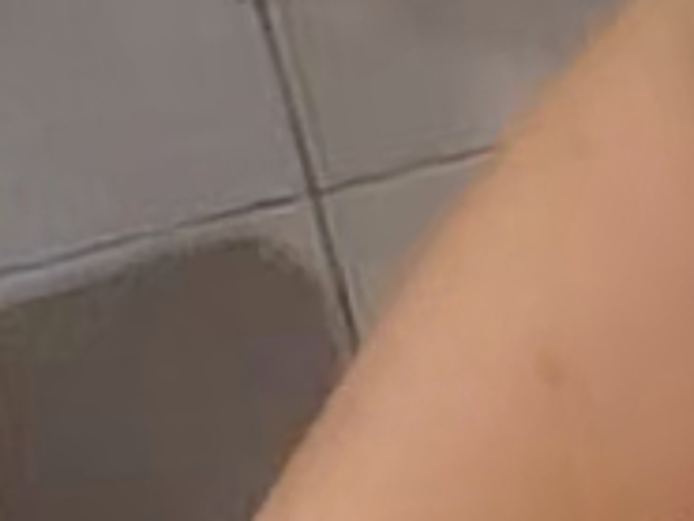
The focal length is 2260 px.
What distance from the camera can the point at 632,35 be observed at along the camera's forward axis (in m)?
0.413

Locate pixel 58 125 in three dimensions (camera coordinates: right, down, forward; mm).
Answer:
(-194, -91, 1512)

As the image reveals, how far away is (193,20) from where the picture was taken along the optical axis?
150.5cm

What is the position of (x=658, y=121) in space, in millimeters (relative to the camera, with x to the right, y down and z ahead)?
(56, -25, 409)

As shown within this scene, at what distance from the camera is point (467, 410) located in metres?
0.397

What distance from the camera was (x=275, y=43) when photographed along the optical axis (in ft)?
4.965

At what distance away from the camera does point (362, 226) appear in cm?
137.9

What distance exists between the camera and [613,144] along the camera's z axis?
0.409 meters

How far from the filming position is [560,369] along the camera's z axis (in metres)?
0.399

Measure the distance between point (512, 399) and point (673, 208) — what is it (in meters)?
0.045

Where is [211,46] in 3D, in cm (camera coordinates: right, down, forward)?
(-9.0, -14.3, 151.0)

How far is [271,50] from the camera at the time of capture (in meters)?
1.510

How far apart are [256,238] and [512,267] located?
96.1 centimetres

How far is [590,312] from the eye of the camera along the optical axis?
1.312 feet
